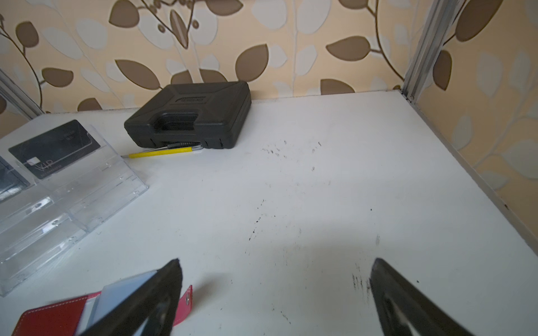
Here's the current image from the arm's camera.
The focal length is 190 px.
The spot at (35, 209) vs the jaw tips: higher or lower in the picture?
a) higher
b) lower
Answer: a
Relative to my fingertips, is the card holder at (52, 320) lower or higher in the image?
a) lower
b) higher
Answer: a
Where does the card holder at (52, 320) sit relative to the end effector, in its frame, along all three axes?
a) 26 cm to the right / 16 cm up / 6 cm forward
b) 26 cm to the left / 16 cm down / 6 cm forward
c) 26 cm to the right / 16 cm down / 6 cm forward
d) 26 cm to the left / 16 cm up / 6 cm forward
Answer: b
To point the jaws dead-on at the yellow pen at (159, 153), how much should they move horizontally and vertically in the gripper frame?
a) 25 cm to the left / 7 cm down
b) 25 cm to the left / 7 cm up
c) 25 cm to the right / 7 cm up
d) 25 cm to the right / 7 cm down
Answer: a
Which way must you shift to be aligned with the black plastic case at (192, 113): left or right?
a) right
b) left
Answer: b
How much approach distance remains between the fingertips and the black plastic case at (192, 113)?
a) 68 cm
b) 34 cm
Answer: b
